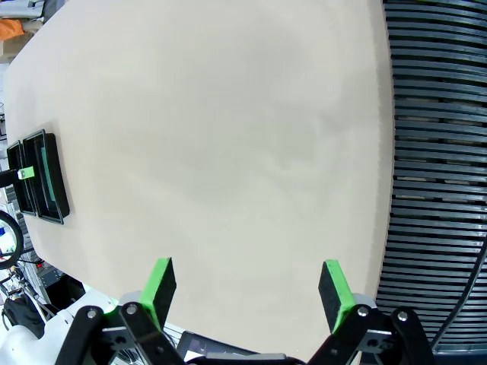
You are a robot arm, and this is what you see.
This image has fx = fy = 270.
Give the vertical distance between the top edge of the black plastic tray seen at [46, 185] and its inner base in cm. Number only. 2.6
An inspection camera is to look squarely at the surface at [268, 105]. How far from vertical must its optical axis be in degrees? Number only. 0
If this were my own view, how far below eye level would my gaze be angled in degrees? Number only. 60
